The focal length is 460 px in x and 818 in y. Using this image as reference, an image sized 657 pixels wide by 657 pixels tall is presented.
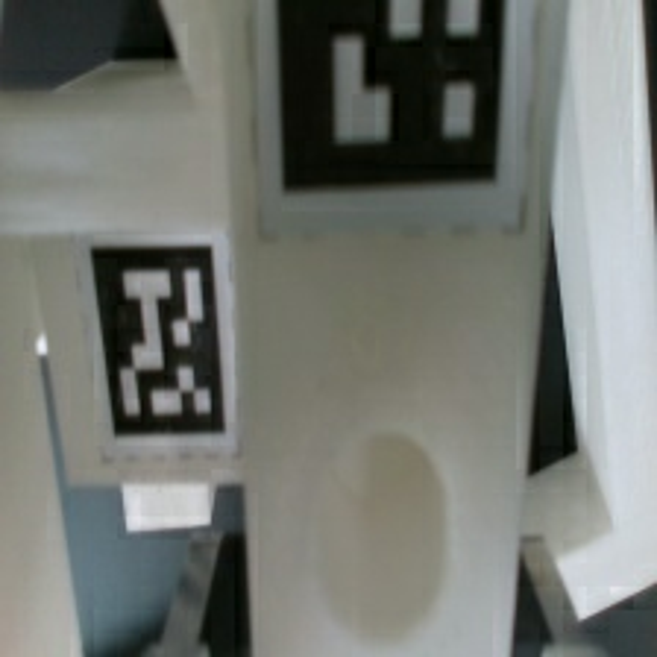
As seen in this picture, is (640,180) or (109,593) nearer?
(640,180)

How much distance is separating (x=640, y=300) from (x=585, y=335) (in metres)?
0.019

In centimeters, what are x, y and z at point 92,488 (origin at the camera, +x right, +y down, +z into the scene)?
(-10.6, 4.1, 20.5)

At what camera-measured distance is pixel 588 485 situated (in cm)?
18.1

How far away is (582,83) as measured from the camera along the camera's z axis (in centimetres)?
13.5

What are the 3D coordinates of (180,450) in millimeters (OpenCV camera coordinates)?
(-27, 13, 83)

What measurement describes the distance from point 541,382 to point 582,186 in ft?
0.192

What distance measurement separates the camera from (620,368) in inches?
6.10

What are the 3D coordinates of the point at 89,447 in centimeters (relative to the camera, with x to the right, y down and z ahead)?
(-4.3, 1.2, 8.2)

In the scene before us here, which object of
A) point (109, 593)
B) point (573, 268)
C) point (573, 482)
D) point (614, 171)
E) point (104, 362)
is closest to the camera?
point (104, 362)

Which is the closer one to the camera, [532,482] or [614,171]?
[614,171]

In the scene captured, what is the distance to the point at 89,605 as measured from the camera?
0.219 m

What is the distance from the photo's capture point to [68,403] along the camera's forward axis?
0.263 ft

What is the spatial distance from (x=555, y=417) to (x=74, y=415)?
175 millimetres

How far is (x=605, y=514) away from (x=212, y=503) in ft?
0.508

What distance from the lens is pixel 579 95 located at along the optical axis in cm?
13.6

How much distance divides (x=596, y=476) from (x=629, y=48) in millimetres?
90

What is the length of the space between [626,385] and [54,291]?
165mm

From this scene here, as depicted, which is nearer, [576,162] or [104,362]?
[104,362]

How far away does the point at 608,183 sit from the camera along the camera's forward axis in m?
0.141

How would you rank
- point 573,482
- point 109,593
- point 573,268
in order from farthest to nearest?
1. point 109,593
2. point 573,482
3. point 573,268

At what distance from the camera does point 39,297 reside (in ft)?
0.250

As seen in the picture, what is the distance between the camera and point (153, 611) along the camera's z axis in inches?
8.62
